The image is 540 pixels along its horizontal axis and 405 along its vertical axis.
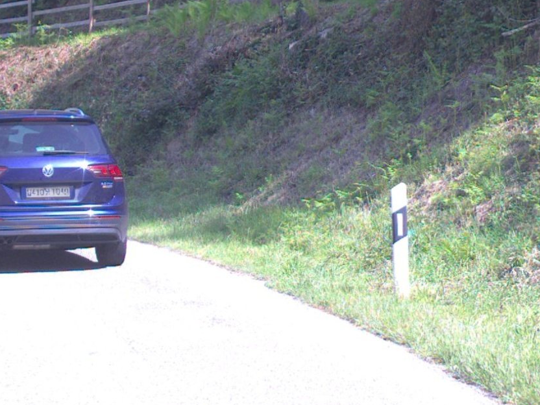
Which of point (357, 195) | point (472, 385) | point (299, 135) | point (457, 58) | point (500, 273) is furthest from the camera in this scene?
point (299, 135)

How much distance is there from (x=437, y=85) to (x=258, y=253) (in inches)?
213

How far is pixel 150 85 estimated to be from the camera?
39.7 metres

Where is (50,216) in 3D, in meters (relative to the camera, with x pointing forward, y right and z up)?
(21.47, -2.10, -0.13)

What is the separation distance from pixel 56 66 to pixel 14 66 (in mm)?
2606

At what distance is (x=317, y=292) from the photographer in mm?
19238

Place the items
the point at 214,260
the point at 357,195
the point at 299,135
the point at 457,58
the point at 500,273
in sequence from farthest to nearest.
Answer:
1. the point at 299,135
2. the point at 457,58
3. the point at 357,195
4. the point at 214,260
5. the point at 500,273

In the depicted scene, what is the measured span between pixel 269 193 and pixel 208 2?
12.5 meters

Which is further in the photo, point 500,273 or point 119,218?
point 119,218

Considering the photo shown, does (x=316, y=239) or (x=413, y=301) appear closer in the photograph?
(x=413, y=301)

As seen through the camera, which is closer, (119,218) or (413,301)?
(413,301)

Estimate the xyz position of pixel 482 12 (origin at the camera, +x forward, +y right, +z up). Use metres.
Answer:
(27.18, 2.61, 2.32)

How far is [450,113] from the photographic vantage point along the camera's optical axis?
26.3 metres

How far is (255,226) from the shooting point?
27.3m

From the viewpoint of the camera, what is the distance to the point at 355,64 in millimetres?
30865

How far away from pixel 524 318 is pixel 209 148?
19660 mm

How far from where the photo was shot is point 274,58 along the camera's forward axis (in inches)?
1401

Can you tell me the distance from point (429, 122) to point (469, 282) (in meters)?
7.89

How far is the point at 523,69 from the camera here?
25.6 meters

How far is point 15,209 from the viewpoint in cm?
2158

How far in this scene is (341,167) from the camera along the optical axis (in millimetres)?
27970

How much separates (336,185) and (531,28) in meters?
3.11

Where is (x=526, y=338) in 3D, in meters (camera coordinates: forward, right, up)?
(14.03, 1.62, -0.86)
